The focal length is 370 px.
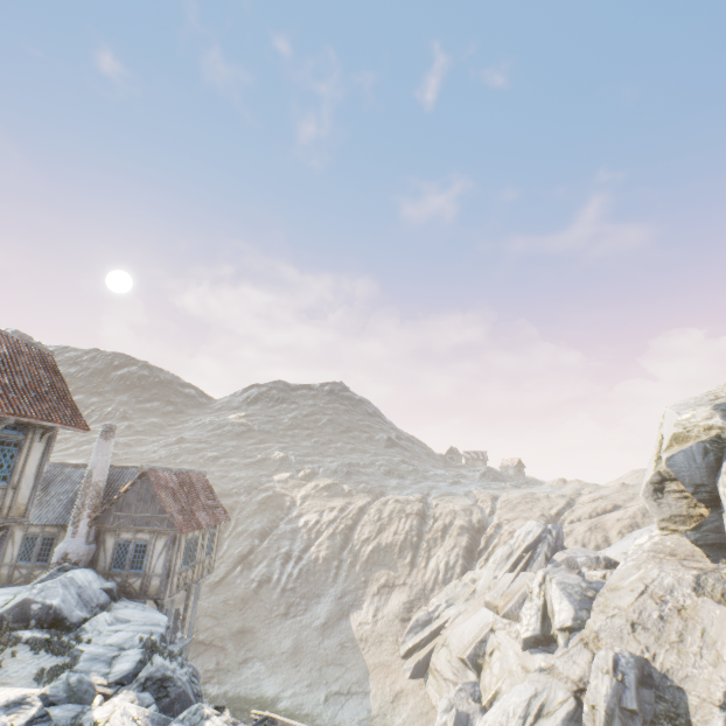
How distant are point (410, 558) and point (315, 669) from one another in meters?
17.1

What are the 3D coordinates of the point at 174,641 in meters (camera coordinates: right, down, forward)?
(-10.46, 15.47, 20.61)

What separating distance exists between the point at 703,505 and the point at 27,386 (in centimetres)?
3235

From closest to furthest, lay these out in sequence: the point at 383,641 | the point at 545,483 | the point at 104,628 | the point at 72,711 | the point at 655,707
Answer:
the point at 72,711 → the point at 104,628 → the point at 655,707 → the point at 383,641 → the point at 545,483

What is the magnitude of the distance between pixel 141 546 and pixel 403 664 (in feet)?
78.1

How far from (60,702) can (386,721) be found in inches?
948

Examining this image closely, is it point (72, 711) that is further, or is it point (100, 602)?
point (100, 602)

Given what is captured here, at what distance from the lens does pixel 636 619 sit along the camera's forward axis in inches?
810

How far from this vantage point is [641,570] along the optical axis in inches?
911

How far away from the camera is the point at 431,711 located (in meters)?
25.3

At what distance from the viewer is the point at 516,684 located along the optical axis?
22.8 meters

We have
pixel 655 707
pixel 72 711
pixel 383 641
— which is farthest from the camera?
pixel 383 641

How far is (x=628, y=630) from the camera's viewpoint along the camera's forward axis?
2039cm

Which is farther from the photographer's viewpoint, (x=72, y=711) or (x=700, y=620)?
(x=700, y=620)

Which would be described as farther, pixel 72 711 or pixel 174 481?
pixel 174 481

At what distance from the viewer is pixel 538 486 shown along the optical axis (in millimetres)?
71807

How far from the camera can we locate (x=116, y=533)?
734 inches

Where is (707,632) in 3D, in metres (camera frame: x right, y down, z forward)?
(16.01, 12.56, 17.57)

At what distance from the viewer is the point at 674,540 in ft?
77.5

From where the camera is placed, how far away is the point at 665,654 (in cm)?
1836

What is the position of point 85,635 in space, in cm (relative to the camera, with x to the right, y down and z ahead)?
(-969, 955, 1296)

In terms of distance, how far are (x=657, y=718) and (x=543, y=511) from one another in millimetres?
36935

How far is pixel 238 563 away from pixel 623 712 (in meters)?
38.1
